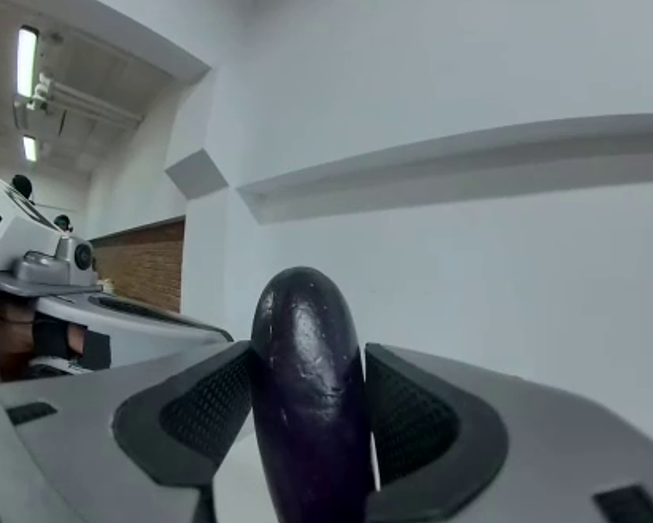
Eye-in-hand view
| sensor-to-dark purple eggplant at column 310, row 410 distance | 9.0 centimetres |
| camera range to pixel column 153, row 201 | 176.4 centimetres |
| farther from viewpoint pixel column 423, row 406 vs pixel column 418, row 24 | pixel column 418, row 24 |
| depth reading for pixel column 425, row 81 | 64.6 centimetres |
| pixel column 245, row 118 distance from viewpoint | 106.9 centimetres |
